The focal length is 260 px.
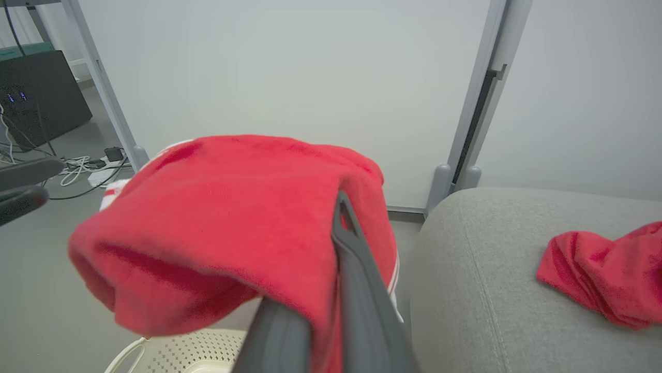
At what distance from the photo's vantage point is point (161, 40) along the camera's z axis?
0.608 meters

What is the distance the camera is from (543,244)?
0.302 metres

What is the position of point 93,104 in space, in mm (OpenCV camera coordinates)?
(-1927, -659, 1990)

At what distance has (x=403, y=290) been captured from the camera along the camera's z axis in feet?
2.116

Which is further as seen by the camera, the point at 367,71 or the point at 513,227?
the point at 367,71

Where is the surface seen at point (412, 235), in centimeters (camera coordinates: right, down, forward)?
(26.7, 16.1, 80.3)

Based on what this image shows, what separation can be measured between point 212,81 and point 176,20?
14.9 cm

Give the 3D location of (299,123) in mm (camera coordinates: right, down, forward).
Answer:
(-80, -165, 685)

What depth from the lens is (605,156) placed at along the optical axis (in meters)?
0.601

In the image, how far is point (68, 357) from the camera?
51.0 cm

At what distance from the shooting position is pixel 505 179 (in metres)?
0.690

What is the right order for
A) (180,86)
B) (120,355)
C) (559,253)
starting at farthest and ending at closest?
(180,86), (120,355), (559,253)

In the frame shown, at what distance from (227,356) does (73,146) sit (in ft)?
5.483

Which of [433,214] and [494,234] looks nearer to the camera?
[494,234]

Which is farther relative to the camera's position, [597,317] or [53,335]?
[53,335]

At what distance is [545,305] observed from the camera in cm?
24.2

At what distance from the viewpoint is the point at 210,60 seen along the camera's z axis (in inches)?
24.48

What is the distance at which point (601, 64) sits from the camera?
495 millimetres

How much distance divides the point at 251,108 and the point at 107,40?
40.9 cm

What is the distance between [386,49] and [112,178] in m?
1.208

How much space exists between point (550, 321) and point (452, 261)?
12.4cm

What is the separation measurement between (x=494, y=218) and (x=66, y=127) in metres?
2.338

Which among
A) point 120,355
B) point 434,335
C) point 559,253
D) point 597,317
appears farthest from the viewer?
point 120,355
